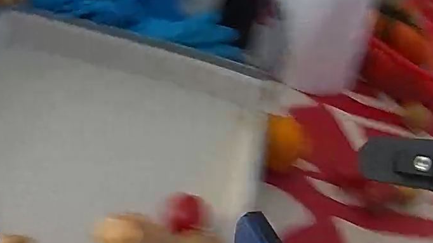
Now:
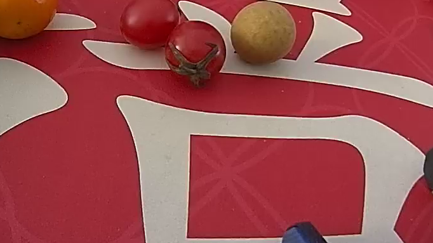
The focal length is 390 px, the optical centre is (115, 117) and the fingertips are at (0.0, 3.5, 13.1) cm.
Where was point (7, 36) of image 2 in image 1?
[275, 170]
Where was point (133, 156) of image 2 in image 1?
out of view
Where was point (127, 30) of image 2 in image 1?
[339, 178]
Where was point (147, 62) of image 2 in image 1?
[347, 198]
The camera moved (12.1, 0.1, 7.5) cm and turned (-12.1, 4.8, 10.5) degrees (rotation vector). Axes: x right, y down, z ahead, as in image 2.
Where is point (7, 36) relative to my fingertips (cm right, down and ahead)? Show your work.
Same point in image 1: (275, 170)
Lens distortion: too large to triangulate
Estimated depth: about 15.3 cm
Right of the camera: about -4.4 cm
Down from the camera: about -3.3 cm
Offset = (right, down, depth) - fingertips = (-4.4, -3.3, 15.3) - (0.0, 3.5, 13.1) = (-4.4, -6.8, 2.2) cm
Between the fingers? no
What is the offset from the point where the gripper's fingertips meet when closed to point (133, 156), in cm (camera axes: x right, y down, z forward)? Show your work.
Same point in image 1: out of view, so can't triangulate
Estimated depth: about 13.1 cm
Right of the camera = (x - centre x) * depth / focal length = (133 - 115) * 13.1 / 390 = 0.6 cm
Down from the camera = (y - centre y) * depth / focal length = (156 - 117) * 13.1 / 390 = 1.3 cm
Offset = (right, down, depth) - fingertips = (0.6, 1.3, 13.1) - (0.0, 3.5, 13.1) = (0.6, -2.2, 0.0) cm
Between the fingers? no
